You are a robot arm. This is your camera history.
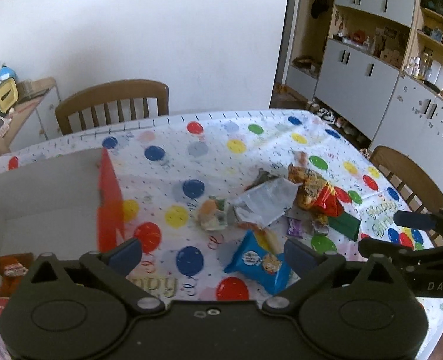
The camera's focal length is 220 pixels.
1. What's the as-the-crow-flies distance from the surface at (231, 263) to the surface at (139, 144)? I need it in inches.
13.2
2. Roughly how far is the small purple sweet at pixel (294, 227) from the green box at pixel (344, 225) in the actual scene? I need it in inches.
3.8
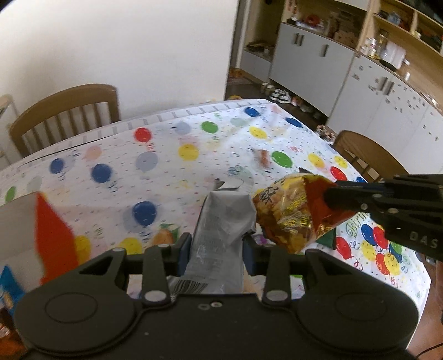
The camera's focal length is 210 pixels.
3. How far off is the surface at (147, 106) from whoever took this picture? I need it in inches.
42.5
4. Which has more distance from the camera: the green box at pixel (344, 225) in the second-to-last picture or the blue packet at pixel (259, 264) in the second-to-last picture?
green box
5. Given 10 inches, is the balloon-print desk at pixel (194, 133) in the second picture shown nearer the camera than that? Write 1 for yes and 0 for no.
0
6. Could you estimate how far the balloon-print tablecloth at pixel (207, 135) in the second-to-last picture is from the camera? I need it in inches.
19.8
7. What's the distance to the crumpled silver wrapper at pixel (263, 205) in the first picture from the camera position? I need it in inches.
12.7
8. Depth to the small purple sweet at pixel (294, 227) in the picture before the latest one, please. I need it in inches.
12.9
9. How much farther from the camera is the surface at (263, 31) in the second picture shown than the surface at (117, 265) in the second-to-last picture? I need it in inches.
85.5
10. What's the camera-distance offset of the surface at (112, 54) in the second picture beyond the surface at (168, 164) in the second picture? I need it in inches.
14.7
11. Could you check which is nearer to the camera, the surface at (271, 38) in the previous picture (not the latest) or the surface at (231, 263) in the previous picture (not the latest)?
surface at (231, 263) in the previous picture (not the latest)
